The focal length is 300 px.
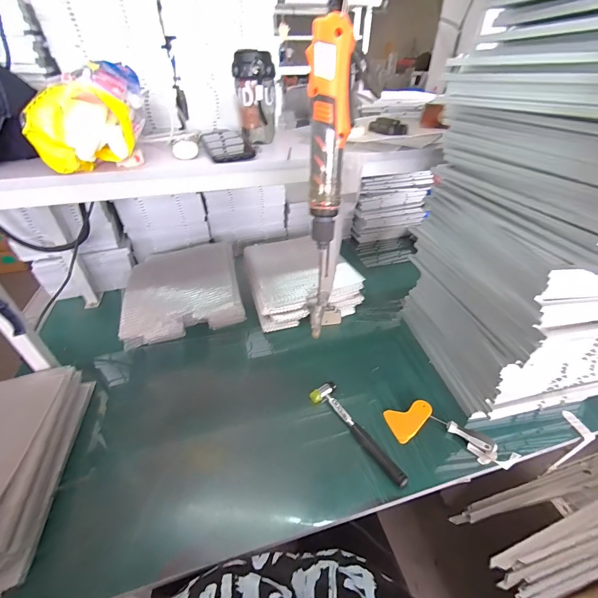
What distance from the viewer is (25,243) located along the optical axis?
82.5 cm

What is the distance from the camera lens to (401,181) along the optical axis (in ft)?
3.72

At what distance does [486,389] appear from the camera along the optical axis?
582mm

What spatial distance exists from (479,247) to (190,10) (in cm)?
85.9

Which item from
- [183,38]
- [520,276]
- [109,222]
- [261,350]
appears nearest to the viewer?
[520,276]

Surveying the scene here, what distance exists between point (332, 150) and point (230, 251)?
691 millimetres

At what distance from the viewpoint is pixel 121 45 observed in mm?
716

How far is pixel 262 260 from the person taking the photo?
3.046 ft

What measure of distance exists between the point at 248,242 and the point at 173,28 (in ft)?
2.05

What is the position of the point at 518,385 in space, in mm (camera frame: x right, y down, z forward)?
(426, 168, 584)

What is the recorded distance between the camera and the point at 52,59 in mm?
682

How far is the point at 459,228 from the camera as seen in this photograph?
56.9 cm

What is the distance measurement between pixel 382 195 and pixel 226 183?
0.72 metres

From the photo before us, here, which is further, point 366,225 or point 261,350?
point 261,350

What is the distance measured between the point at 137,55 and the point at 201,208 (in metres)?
0.40

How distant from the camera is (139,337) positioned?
0.71 meters

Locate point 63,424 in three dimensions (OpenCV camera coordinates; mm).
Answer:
(-458, 245, 586)

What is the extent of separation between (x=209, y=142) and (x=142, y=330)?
59.1 centimetres

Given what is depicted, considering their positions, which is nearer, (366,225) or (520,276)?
(520,276)

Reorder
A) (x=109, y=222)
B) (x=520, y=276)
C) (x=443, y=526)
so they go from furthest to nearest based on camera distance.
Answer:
(x=443, y=526), (x=109, y=222), (x=520, y=276)

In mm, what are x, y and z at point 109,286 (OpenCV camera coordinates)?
(-618, -40, 979)

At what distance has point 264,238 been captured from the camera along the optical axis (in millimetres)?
1171
